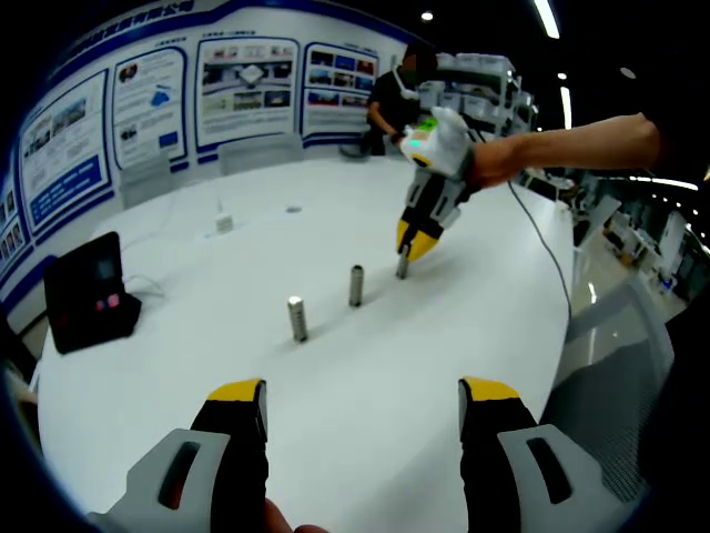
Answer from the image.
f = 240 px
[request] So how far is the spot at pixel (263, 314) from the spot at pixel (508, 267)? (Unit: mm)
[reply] Around 438 mm, point to point.
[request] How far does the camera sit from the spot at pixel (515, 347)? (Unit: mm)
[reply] Approximately 246 mm.
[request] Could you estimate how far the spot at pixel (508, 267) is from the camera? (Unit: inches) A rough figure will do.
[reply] The camera is 16 in from the spot at pixel (508, 267).
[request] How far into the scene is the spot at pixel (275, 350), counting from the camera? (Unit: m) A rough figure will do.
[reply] It's about 0.23 m away.
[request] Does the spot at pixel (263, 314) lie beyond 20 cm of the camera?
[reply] Yes
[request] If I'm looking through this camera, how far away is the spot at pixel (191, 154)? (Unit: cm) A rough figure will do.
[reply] The camera is 140 cm from the spot at pixel (191, 154).
